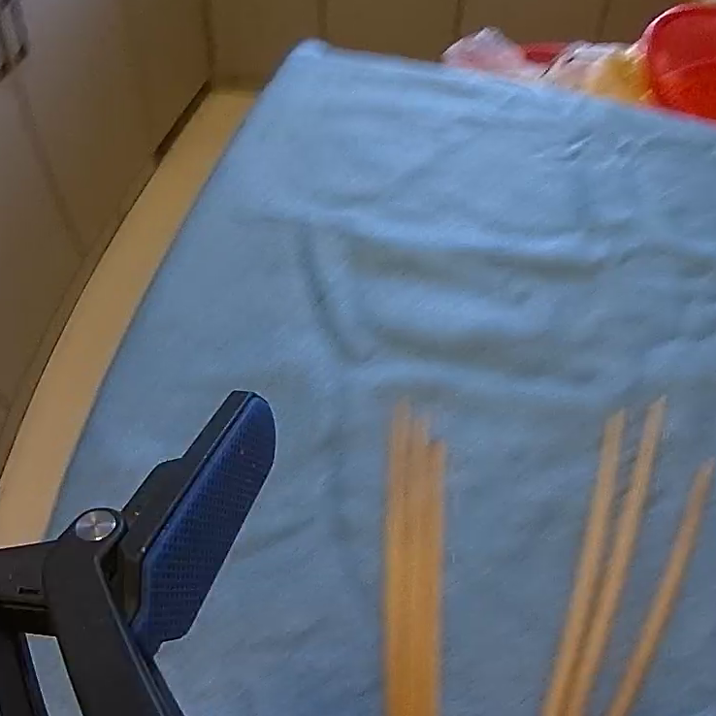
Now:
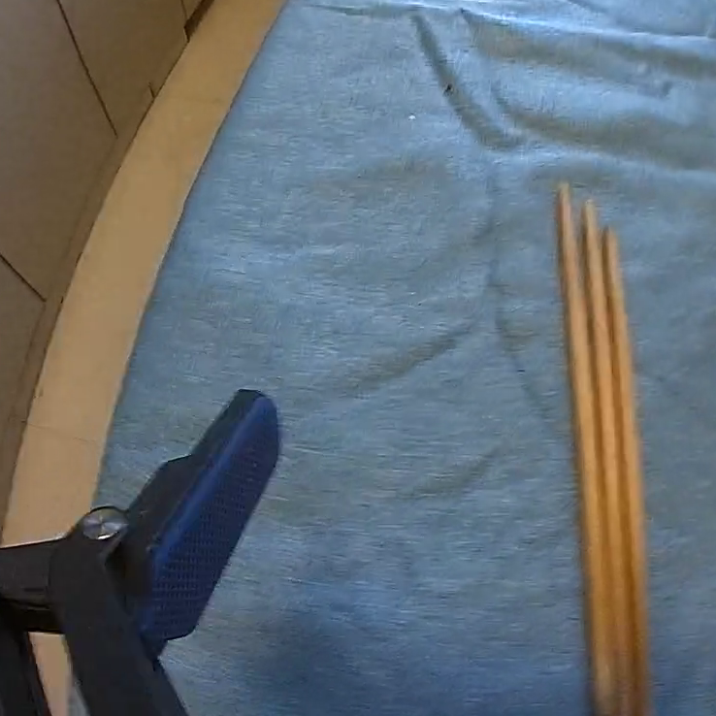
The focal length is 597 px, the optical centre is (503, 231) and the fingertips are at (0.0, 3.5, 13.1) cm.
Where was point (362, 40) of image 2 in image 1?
[251, 249]
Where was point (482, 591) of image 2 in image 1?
out of view
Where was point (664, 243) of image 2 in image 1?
[492, 452]
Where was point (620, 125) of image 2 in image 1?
[470, 338]
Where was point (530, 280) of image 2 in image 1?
[362, 485]
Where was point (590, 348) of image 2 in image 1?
[404, 547]
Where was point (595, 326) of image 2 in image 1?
[411, 528]
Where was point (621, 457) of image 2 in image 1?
[424, 636]
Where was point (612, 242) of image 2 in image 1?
[440, 453]
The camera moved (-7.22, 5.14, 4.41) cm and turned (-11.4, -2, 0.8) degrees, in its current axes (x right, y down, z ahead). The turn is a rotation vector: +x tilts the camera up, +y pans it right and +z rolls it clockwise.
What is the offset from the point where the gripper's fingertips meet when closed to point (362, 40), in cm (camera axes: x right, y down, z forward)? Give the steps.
Match in image 1: (251, 249)
Lens distortion: too large to triangulate
Depth ≈ 32.5 cm
Right of the camera ≈ -8.1 cm
Down from the camera ≈ -11.0 cm
From the fingertips = (right, down, depth) - fingertips = (-8.1, -11.0, 32.5) - (0.0, 3.5, 13.1) = (-8.1, -14.5, 19.4) cm
Between the fingers? no
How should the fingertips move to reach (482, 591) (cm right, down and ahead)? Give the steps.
Match in image 1: out of view, so can't triangulate
Depth ≈ 18.5 cm
Right of the camera ≈ -0.7 cm
Down from the camera ≈ 12.8 cm
From the fingertips = (right, down, depth) - fingertips = (-0.7, 12.8, 18.5) - (0.0, 3.5, 13.1) = (-0.7, 9.3, 5.4) cm
Between the fingers? no
